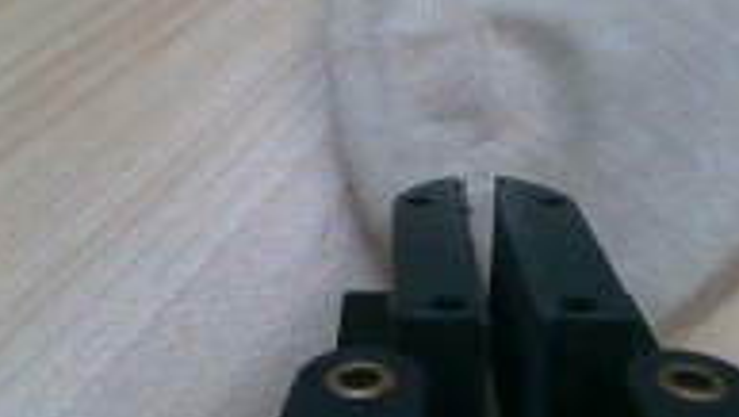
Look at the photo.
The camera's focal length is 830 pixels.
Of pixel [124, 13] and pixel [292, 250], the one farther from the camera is pixel [124, 13].
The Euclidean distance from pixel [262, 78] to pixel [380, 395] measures 0.076 m.
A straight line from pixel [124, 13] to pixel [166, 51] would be 0.011 m long.
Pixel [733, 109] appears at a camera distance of 0.109 m.
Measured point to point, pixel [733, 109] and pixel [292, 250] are 0.063 m apart.
